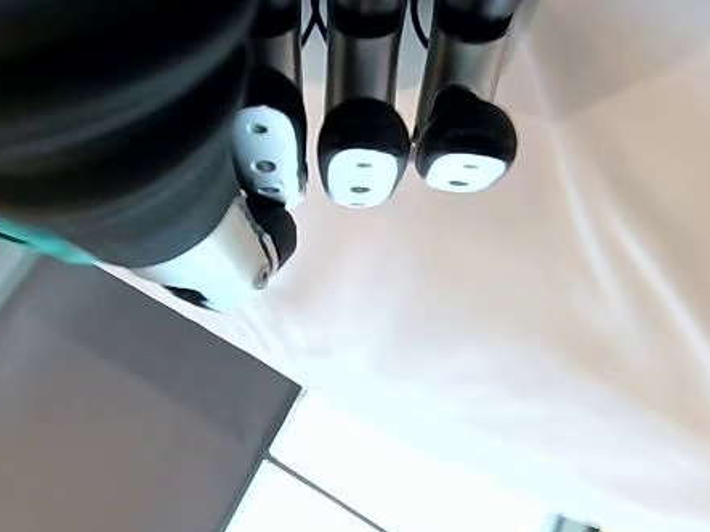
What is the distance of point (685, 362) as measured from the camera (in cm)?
23.4

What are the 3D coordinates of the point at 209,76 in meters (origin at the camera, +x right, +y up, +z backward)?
(-0.019, 0.024, -0.060)

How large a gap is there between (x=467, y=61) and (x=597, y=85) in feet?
0.180

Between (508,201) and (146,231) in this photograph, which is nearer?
(146,231)

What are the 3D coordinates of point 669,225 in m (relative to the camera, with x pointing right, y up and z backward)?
(0.111, 0.015, -0.180)

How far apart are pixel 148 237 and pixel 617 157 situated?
0.154m

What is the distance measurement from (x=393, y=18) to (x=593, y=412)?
10.95 inches

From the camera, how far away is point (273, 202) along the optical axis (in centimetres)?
13.5

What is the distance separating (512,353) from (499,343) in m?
0.010

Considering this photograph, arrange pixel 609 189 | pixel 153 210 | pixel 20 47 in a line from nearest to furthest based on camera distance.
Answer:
pixel 20 47, pixel 153 210, pixel 609 189

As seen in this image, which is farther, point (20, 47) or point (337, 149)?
point (337, 149)

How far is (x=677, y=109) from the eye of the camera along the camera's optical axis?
145 mm

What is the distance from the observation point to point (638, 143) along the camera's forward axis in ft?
0.522

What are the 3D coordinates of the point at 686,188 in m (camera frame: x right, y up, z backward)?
(0.108, 0.026, -0.166)

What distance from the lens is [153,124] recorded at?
0.059 m

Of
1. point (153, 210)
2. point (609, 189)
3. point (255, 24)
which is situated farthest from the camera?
point (609, 189)

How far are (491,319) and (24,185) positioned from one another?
0.840ft

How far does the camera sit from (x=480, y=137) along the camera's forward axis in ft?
0.375

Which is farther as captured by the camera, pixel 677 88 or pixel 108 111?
pixel 677 88

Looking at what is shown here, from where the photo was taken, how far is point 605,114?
0.155 m

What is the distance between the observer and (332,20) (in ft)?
0.382

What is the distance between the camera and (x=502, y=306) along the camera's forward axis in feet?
0.871

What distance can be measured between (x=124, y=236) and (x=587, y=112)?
0.143m
